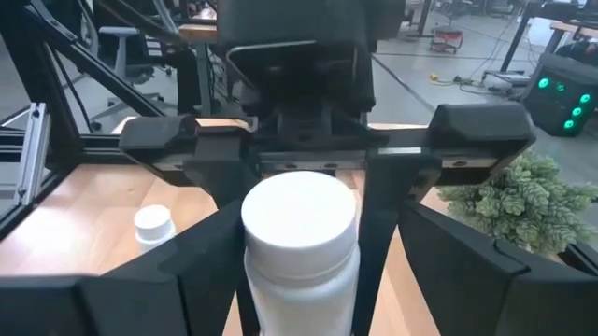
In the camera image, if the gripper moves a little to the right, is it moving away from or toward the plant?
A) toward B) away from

A)

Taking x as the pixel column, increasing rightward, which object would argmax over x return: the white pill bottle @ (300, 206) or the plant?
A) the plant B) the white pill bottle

A)

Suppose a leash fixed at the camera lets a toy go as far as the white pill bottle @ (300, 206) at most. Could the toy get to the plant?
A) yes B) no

B)

